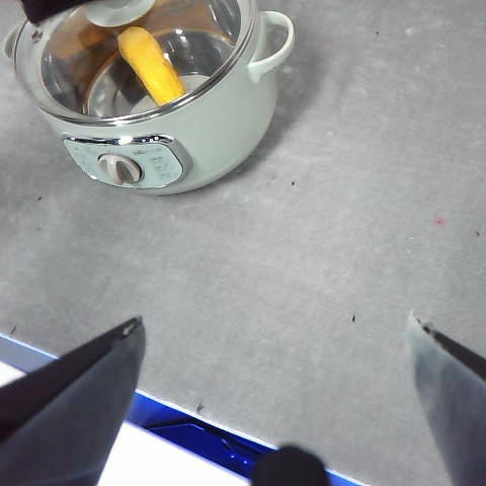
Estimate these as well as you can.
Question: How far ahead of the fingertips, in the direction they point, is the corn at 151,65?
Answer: The remaining forward travel before the fingers are even with the corn at 151,65 is 409mm.

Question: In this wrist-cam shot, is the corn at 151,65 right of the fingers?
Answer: no

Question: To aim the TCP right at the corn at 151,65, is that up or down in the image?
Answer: Pointing the TCP at the corn at 151,65 means moving it in the image up.

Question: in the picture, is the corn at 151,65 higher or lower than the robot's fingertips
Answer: In the picture, the corn at 151,65 appears higher than the robot's fingertips.

